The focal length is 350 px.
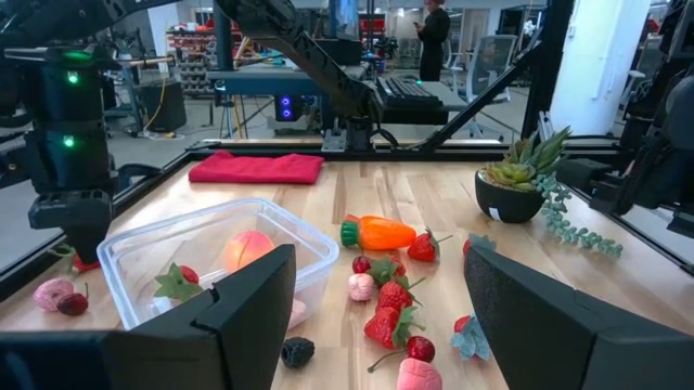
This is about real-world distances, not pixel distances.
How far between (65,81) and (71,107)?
0.02 meters

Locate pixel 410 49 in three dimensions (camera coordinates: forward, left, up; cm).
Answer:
(351.7, -60.6, 149.6)

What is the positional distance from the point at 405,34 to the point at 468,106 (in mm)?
3091

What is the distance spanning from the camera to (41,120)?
31.1 centimetres

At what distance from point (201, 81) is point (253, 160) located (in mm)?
4931

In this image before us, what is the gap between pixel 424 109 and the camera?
3.357 feet

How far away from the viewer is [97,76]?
1.055 feet

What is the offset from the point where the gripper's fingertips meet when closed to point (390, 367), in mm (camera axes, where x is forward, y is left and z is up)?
(171, -23, -117)

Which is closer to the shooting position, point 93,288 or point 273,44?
point 93,288

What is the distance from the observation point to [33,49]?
0.30 meters

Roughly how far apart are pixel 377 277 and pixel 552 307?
0.961 feet

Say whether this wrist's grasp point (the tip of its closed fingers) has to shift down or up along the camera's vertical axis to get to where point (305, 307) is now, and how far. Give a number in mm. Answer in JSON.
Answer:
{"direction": "down", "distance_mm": 81}

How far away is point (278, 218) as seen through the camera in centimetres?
38.9

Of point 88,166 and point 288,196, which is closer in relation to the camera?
point 88,166

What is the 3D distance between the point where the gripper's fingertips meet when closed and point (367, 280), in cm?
24.6

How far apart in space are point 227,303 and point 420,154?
0.73m

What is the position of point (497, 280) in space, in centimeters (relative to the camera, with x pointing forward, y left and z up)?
(8.7, -3.7, -2.0)

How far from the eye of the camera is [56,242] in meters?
0.43

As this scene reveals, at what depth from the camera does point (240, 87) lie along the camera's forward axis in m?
1.08

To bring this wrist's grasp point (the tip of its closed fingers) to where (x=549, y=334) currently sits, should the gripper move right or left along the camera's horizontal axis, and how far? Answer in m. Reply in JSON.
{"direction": "right", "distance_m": 0.029}

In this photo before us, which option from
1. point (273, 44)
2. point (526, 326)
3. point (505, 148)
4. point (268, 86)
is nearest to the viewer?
point (526, 326)

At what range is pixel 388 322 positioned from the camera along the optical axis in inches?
11.41

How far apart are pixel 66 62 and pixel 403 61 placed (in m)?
3.57

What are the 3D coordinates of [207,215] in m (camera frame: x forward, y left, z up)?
(0.399, 0.162, -0.019)

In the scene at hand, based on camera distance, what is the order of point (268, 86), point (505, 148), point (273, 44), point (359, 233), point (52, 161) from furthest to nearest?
point (268, 86) → point (505, 148) → point (273, 44) → point (359, 233) → point (52, 161)

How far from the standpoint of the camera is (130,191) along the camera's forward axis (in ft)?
1.91

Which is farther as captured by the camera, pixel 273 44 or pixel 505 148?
pixel 505 148
